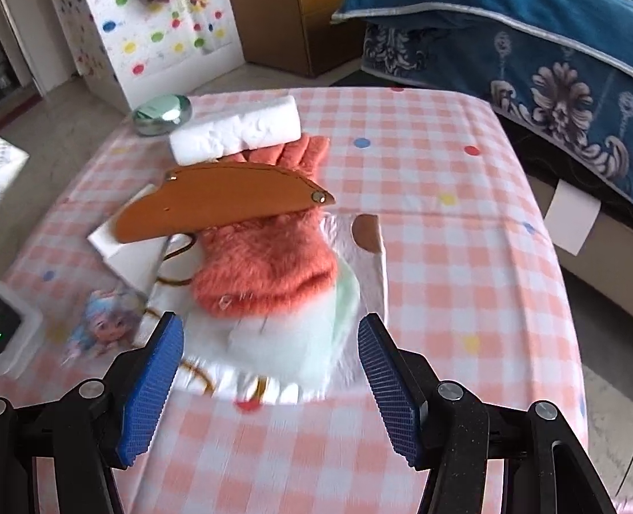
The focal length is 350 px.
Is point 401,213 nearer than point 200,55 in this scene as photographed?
Yes

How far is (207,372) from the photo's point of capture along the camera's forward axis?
16.1 centimetres

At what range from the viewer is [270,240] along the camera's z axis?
0.185 meters

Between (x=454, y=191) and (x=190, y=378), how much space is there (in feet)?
0.703

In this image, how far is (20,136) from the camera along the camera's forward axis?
1516mm

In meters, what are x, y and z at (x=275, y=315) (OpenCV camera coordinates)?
(-0.020, 0.029, 0.169)

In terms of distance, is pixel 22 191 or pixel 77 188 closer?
pixel 77 188

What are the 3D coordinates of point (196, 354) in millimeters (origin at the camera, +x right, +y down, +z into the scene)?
(-59, 50, 164)

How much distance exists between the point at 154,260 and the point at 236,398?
0.112 metres

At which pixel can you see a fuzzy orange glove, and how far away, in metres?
(265, 268), 0.169 metres

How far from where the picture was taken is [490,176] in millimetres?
254

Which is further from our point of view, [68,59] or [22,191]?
[68,59]

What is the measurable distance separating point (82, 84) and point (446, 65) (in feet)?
8.175

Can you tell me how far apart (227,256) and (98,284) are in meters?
0.115

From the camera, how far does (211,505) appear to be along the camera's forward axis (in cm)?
12.9

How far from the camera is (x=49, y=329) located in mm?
191

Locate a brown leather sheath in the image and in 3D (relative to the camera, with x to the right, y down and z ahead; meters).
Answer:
(220, 205), at (-0.060, -0.032, 0.214)

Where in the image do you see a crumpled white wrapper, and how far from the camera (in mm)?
(294, 336), 165 mm

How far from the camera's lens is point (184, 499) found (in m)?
0.130

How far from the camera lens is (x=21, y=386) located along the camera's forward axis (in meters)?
0.162
